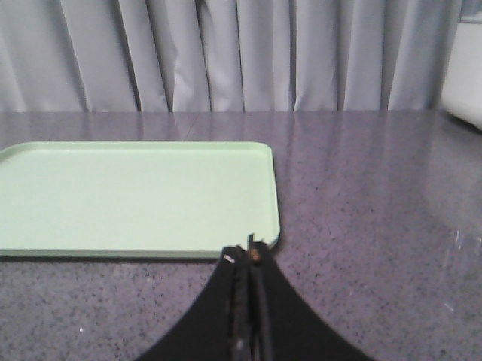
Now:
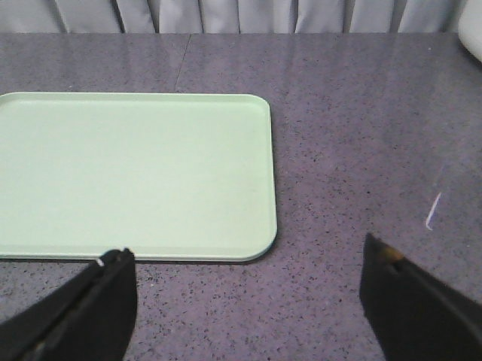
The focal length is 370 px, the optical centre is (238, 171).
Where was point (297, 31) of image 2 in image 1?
[295, 109]
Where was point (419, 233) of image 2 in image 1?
[429, 240]
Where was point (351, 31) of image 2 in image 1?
[345, 109]
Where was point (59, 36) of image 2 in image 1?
[81, 114]
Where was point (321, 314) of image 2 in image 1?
[331, 304]
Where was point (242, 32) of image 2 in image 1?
[247, 111]
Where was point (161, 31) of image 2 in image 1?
[174, 110]
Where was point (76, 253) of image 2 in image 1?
[72, 251]
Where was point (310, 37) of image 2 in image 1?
[308, 114]
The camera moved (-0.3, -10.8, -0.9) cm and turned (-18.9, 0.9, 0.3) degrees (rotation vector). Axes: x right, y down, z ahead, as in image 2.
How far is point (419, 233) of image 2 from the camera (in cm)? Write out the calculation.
Same point in image 1: (429, 240)
Lens distortion: small
Corrected for the turn = (429, 240) rotated by (18.9, -0.9, -0.3) degrees = (421, 116)
Shift in y = 116 - 233 = -117 px
Pixels from centre = 116 - 171 = -55 px
Depth = (focal length * move down - pixels from centre * move ahead) / shift = (370 * (-10.8) - (-55) * (-0.9)) / (-117) = (-3996 - 49.5) / (-117) = -4045.5 / (-117) = 34.6 cm
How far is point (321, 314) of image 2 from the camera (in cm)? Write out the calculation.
Same point in image 1: (331, 304)
Lens distortion: small
Corrected for the turn = (331, 304) rotated by (18.9, -0.9, -0.3) degrees = (320, 176)
Shift in y = 176 - 314 = -138 px
Pixels from centre = 176 - 171 = 5 px
Depth = (focal length * move down - pixels from centre * move ahead) / shift = (370 * (-10.8) - 5 * (-0.9)) / (-138) = (-3996 - (-4.5)) / (-138) = -3991.5 / (-138) = 28.9 cm
